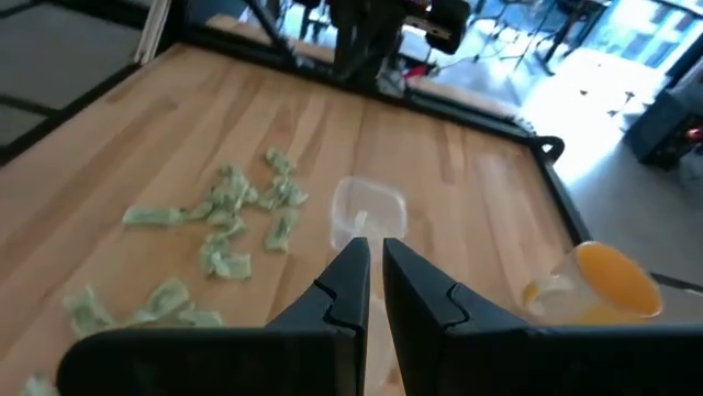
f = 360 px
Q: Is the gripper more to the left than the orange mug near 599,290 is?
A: yes
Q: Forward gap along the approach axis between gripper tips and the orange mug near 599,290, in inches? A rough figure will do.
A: 7
